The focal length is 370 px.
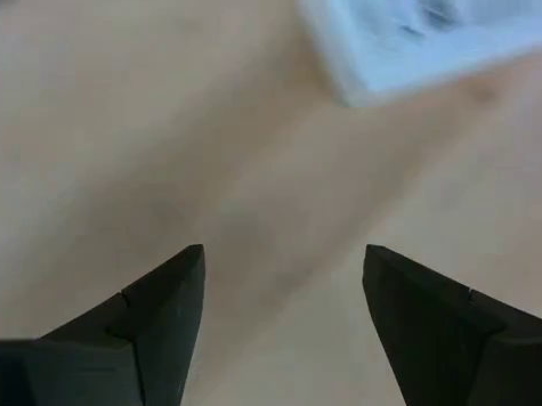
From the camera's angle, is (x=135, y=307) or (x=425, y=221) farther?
(x=425, y=221)

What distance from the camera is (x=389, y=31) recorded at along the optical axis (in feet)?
0.43

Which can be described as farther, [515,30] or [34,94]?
[515,30]

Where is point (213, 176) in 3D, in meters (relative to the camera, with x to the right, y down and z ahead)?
(-0.019, -0.009, 0.123)

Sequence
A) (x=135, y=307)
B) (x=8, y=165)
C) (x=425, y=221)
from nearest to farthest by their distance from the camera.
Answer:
(x=135, y=307) → (x=8, y=165) → (x=425, y=221)

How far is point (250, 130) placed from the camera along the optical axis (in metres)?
0.13

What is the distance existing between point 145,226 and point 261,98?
0.194 ft

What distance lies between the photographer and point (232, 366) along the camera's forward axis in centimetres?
11.4

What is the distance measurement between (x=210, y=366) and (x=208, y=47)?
10.6cm

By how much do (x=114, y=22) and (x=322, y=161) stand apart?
8.5 centimetres

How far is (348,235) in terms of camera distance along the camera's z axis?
0.428 ft

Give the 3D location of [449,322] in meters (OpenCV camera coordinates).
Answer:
(0.032, 0.022, 0.069)

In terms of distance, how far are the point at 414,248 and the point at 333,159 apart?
43mm

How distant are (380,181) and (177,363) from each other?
0.303ft

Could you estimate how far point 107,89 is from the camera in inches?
4.70

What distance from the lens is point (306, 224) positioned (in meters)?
0.13

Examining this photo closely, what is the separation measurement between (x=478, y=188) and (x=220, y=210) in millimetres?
99

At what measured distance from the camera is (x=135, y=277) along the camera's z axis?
112mm

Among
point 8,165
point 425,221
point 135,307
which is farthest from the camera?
point 425,221

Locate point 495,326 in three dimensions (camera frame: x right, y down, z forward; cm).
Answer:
(3.7, 2.0, 6.3)

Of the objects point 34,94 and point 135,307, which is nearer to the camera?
point 135,307

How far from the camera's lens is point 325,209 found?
0.13 metres

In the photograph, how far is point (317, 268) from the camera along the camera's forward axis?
0.13 metres
